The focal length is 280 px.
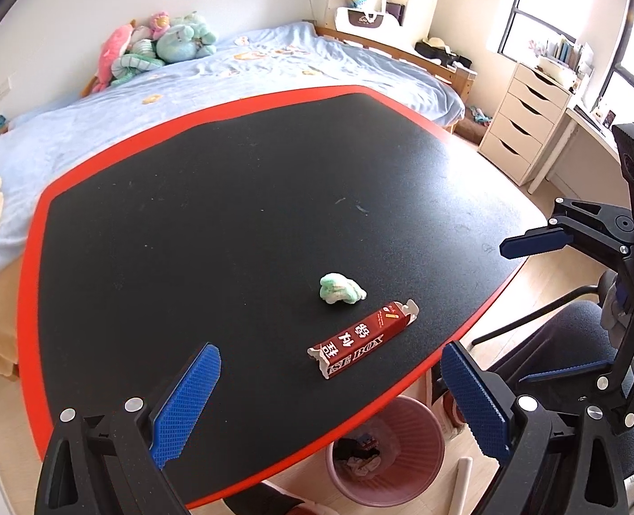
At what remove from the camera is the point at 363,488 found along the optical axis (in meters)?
0.391

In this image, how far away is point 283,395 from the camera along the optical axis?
17.7cm

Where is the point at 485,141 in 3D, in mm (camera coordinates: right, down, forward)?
(987, -707, 1310)

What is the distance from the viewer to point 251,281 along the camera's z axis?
23.0 cm

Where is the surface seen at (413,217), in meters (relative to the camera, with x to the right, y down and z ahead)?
(0.107, -0.045, 0.293)

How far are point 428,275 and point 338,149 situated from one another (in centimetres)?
21.5

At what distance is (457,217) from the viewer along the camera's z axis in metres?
0.302

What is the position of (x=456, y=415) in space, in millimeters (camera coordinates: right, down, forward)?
(297, 337, 465)

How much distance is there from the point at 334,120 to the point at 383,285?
0.311 meters

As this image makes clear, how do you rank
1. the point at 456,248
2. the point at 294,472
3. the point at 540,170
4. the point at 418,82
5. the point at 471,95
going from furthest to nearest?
the point at 471,95, the point at 540,170, the point at 418,82, the point at 294,472, the point at 456,248

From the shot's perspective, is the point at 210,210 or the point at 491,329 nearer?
the point at 210,210

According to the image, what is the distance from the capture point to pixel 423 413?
40.4 centimetres

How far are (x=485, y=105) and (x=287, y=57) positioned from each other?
1.629 m

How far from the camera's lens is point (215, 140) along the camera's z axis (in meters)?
0.359

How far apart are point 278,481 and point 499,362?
522mm

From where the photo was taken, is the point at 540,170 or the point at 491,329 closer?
the point at 491,329

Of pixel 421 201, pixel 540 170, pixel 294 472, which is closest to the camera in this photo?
pixel 421 201

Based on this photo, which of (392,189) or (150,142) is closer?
(392,189)

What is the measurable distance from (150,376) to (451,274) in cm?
28.6

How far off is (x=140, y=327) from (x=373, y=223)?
0.245 meters

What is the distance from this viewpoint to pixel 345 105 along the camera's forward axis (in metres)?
0.463

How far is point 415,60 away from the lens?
2.897 feet

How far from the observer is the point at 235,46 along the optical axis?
1.045 metres
